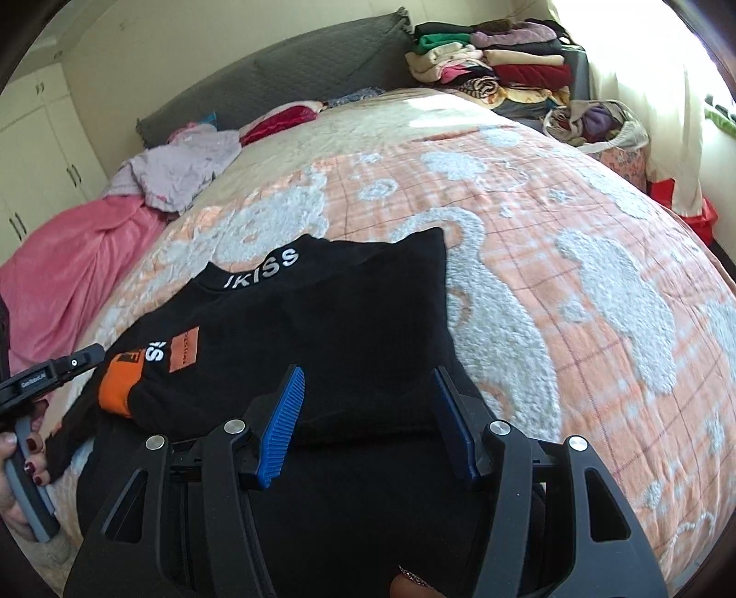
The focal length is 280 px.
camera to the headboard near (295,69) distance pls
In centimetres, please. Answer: 135.2 cm
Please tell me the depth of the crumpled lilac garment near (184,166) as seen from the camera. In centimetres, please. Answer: 79.1 cm
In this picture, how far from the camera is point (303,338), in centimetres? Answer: 21.4 cm
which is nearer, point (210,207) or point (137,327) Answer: Point (137,327)
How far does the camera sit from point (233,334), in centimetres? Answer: 23.5 cm
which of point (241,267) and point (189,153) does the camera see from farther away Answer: Point (189,153)
